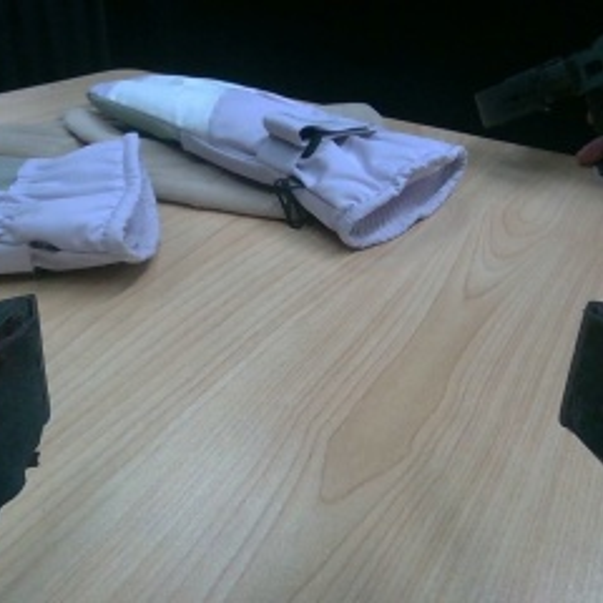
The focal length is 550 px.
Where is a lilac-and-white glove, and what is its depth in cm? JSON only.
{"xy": [370, 177], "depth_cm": 27.8}
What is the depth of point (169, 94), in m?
0.34
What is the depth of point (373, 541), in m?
0.14
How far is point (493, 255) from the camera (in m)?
0.27
